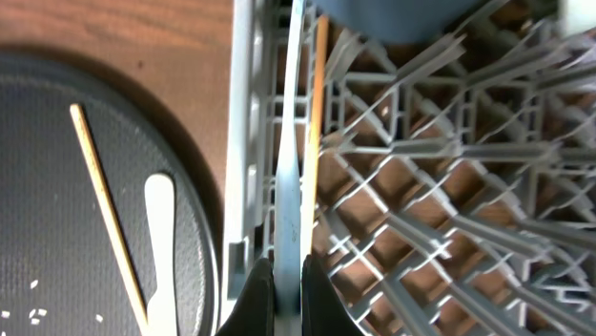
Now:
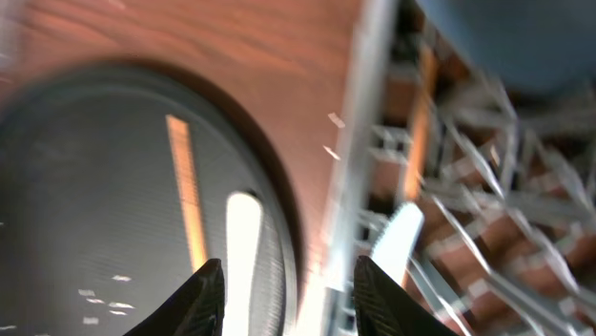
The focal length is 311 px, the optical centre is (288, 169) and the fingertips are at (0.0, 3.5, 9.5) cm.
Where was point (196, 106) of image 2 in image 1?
[96, 91]
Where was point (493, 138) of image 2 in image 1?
[377, 92]
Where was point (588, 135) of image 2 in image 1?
[455, 82]
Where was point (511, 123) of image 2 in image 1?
[390, 76]
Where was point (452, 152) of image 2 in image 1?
[345, 109]
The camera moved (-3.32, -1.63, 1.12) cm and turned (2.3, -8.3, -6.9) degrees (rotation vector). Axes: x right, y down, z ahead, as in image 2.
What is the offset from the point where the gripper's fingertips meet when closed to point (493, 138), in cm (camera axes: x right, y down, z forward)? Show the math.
Match in image 1: (377, 92)
Lens distortion: small
Without the rotation = (377, 92) rotated by (-2.3, 8.3, 6.9) degrees = (436, 116)
Disparity in x = 436 - 493 = -57 px
Pixels from centre = 436 - 288 = 148 px
Depth = (focal length · move right - pixels from centre · move ahead) / disparity = (311 · (-3.32) - 148 · 1.12) / (-57) = (-1032.52 - 165.76) / (-57) = -1198.28 / (-57) = 21.0 cm
Right of the camera ≈ 14.0 cm
Down from the camera ≈ -2.1 cm
From the fingertips = (right, down, depth) - fingertips = (14.0, -2.1, 21.0) - (0.0, 3.5, 9.5) = (14.0, -5.6, 11.5) cm
Would the fingertips close on that exact spot? no
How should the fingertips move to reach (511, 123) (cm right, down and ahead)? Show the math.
Match in image 1: (390, 76)
Lens distortion: small
Without the rotation = (390, 76) rotated by (-2.3, 8.3, 6.9) degrees = (452, 100)
Disparity in x = 452 - 511 = -59 px
Pixels from centre = 452 - 288 = 164 px
Depth = (focal length · move right - pixels from centre · move ahead) / disparity = (311 · (-3.32) - 164 · 1.12) / (-59) = (-1032.52 - 183.68) / (-59) = -1216.2 / (-59) = 20.6 cm
Right of the camera ≈ 15.0 cm
Down from the camera ≈ -3.1 cm
From the fingertips = (right, down, depth) - fingertips = (15.0, -3.1, 20.6) - (0.0, 3.5, 9.5) = (15.0, -6.6, 11.1) cm
Would the fingertips close on that exact spot? no
